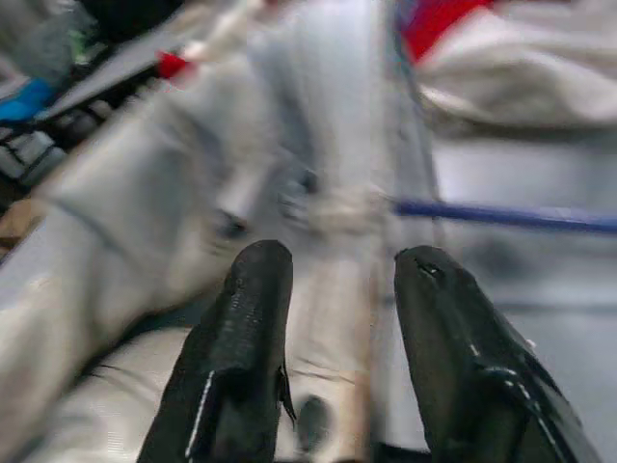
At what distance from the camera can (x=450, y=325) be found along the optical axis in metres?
0.066

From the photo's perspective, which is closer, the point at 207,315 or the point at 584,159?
the point at 207,315

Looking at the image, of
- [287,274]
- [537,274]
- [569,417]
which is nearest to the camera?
[569,417]

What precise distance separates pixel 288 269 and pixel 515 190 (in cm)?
15.6

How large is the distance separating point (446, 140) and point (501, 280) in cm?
10.1

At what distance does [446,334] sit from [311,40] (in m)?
0.104

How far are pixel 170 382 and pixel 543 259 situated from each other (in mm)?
163

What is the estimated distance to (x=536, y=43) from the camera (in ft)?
0.632

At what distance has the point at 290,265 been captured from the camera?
0.090 m

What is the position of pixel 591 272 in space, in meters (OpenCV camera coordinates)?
(0.113, 0.016, 0.156)

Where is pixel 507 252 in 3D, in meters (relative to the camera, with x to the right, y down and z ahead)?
(0.089, 0.009, 0.176)

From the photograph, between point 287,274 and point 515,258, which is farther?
point 515,258

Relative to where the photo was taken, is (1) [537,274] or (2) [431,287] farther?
(1) [537,274]

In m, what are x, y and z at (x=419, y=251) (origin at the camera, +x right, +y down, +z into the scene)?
(0.025, 0.004, 0.088)

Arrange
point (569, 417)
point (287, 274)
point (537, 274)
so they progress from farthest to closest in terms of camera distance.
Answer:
point (537, 274) > point (287, 274) > point (569, 417)

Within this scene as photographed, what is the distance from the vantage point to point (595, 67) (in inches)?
7.19

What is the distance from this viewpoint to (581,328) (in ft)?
0.481

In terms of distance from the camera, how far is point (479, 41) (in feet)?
0.684

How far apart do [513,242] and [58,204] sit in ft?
0.650

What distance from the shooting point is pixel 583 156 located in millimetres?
189

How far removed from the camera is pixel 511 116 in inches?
8.52

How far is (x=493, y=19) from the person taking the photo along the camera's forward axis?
0.208 m

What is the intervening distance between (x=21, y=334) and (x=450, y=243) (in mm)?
196
